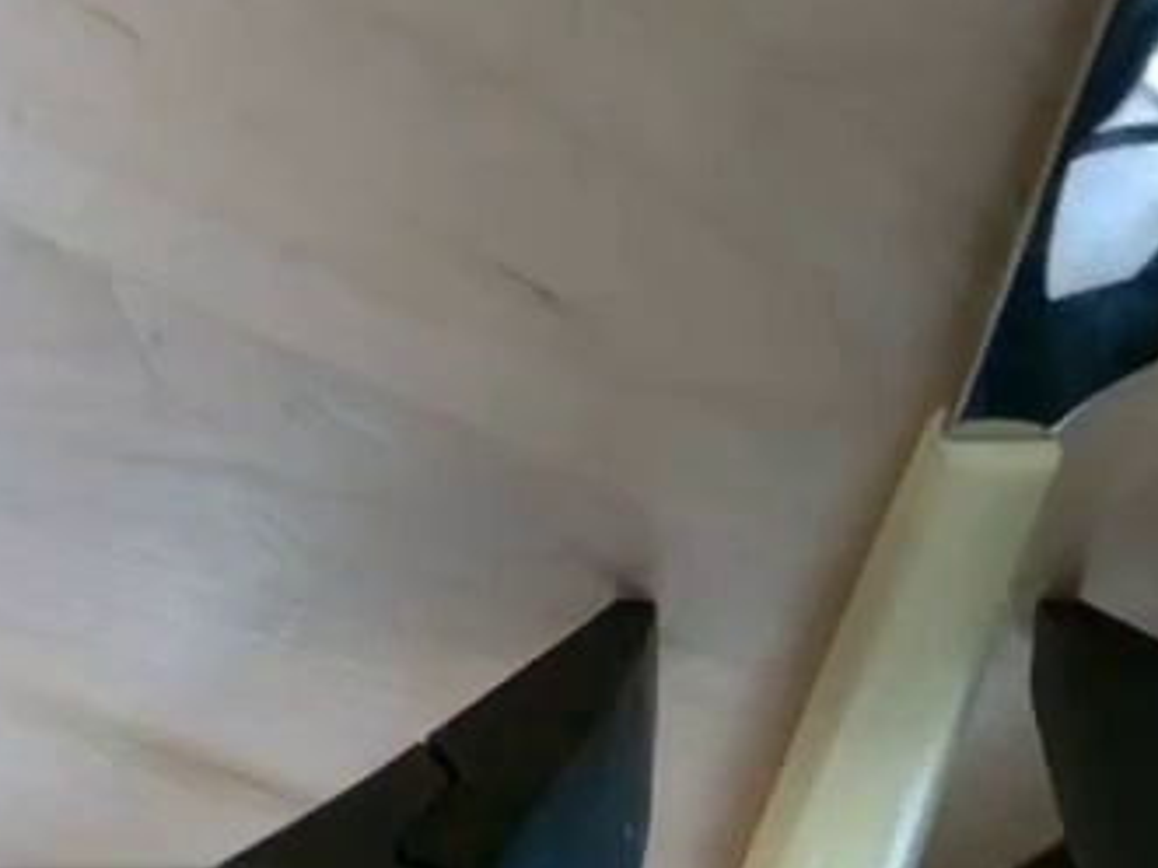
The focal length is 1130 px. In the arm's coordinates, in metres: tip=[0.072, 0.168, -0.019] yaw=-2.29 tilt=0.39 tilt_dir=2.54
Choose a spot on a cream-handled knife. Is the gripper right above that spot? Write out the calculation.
Cream-handled knife: pixel (921, 656)
Going straight down, the gripper lands at: (843, 640)
Error right in the image ~ 0.007 m
Error up in the image ~ 0.003 m
Image right, in the arm's axes = (cos(yaw), sin(yaw)) = (cos(-2.29), sin(-2.29)) = (-0.659, -0.752)
Image up, in the arm's axes = (-sin(yaw), cos(yaw)) = (0.752, -0.659)
Move = error right * image right + error up * image up = 0.007 * (-0.659, -0.752) + 0.003 * (0.752, -0.659) = (-0.002, -0.007) m
New position = tip + move = (0.072, 0.168) + (-0.002, -0.007) = (0.070, 0.161) m
Distance to move = sqrt((-0.002)**2 + (-0.007)**2) = 0.007 m
Lined up (within 0.02 m)? 0.007 < 0.02, so yes
